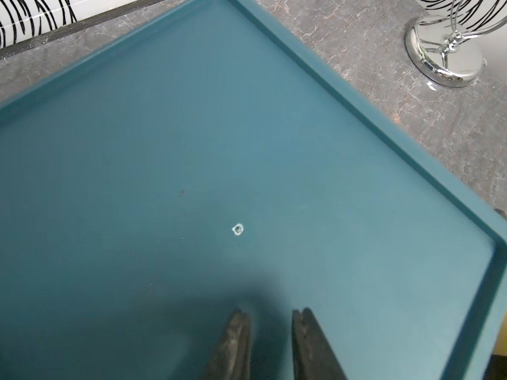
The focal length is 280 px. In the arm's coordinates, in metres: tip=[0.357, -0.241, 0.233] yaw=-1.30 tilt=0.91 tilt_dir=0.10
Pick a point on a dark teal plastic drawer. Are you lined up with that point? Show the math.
Dark teal plastic drawer: pixel (69, 270)
Where the gripper would land if it went straight down: (270, 320)
Gap right in the image ≈ -0.071 m
Gap up in the image ≈ 0.016 m
Image right, in the arm's axes = (cos(yaw), sin(yaw)) = (cos(-1.30), sin(-1.30)) = (0.267, -0.964)
Image up, in the arm's axes = (-sin(yaw), cos(yaw)) = (0.964, 0.267)
Move = gap right · image right + gap up · image up = -0.071 · (0.267, -0.964) + 0.016 · (0.964, 0.267) = (-0.004, 0.073) m
Goal = tip + move = (0.357, -0.241) + (-0.004, 0.073) = (0.353, -0.168) m
Distance to move = √((-0.004)² + 0.073²) = 0.073 m
Lined up (within 0.02 m)? 0.073 ≥ 0.02, so no
